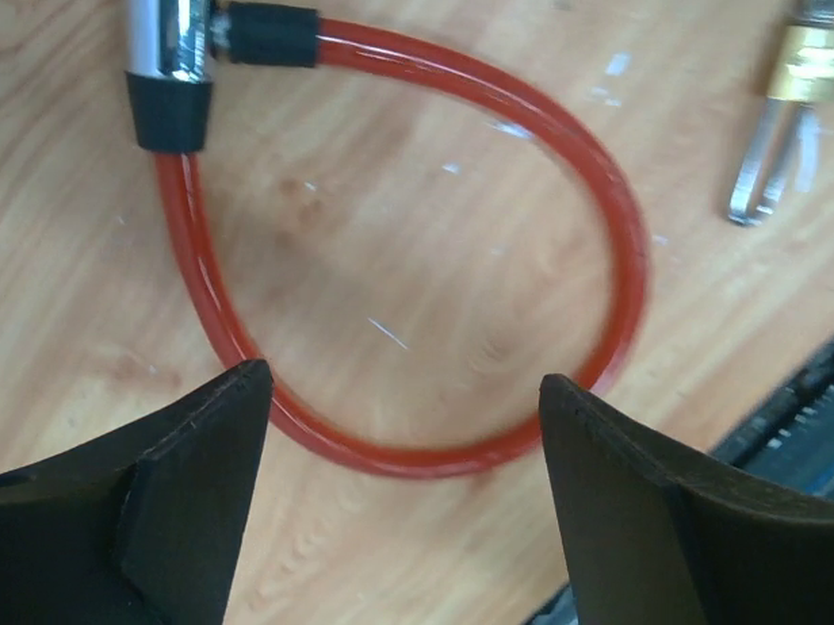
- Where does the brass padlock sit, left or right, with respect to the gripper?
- From the hand's current position, the brass padlock is to the right.
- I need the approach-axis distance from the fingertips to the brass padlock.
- Counting only the direction the gripper points, the brass padlock is ahead of the jaw tips by 13.4 centimeters.
